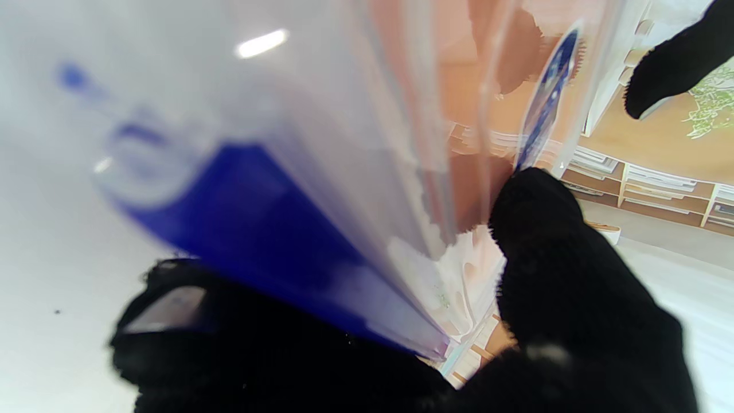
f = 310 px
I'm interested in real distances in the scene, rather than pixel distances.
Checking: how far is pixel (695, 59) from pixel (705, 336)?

About 0.505 m.

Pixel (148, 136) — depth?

About 0.078 m.

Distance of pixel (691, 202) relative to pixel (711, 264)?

About 0.115 m.

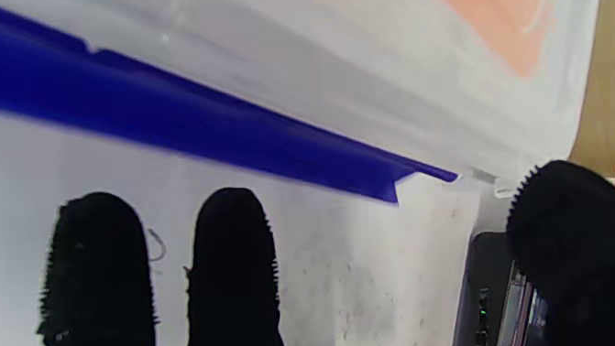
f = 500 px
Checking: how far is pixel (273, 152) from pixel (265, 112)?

About 0.013 m.

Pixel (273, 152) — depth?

About 0.168 m.

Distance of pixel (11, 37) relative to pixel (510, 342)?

About 0.214 m.

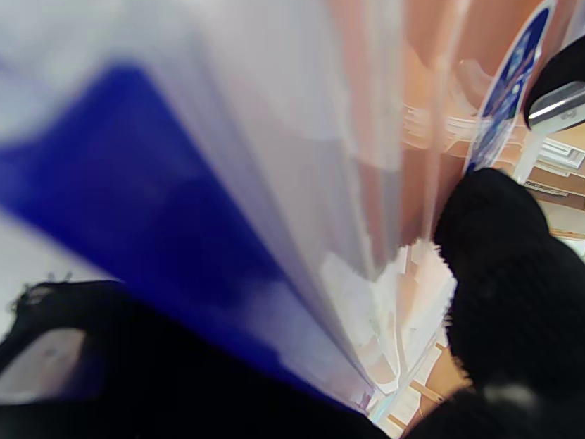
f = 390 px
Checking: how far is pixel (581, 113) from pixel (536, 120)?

About 0.010 m.

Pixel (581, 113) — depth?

About 0.099 m.

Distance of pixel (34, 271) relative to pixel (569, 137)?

About 0.790 m.

